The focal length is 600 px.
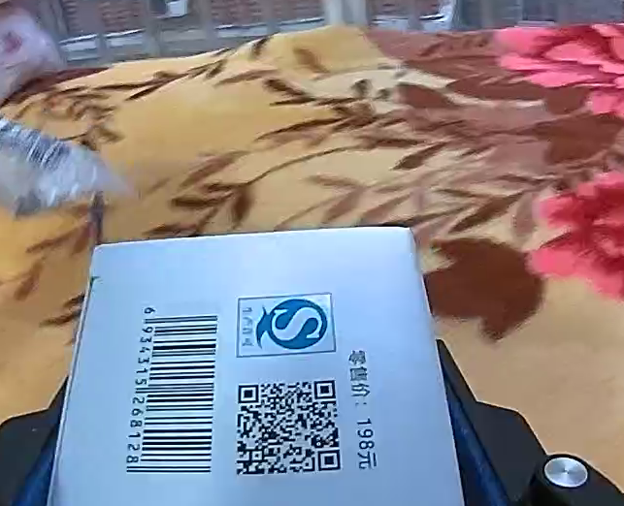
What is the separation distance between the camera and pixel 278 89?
64.3cm

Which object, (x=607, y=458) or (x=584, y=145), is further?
(x=584, y=145)

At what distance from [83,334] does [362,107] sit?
528 mm

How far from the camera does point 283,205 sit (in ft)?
1.57

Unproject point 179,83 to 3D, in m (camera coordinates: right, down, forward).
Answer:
(-0.161, -0.206, 0.696)

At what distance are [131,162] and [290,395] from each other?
521 mm

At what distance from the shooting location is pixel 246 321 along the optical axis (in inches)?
3.80

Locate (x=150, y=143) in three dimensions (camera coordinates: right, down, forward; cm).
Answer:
(-16.5, -11.2, 59.2)

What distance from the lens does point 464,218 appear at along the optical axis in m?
0.44

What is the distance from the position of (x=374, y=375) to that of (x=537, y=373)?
0.27 m

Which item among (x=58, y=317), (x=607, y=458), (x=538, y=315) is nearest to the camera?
(x=607, y=458)

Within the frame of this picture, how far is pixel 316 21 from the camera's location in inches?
32.15

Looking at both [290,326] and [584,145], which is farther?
[584,145]

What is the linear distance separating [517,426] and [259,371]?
42mm

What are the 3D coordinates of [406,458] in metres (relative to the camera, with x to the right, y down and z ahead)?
(0.014, 0.029, 0.080)

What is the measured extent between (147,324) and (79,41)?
101.8cm

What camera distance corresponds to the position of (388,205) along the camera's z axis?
0.46 m

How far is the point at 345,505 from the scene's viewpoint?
0.08m

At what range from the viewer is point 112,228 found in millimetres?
478

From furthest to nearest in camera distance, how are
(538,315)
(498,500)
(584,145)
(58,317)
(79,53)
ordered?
(79,53) → (584,145) → (58,317) → (538,315) → (498,500)

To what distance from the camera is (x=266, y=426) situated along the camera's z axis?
0.277ft

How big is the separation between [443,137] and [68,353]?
37.3 cm

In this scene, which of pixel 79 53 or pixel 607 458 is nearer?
pixel 607 458
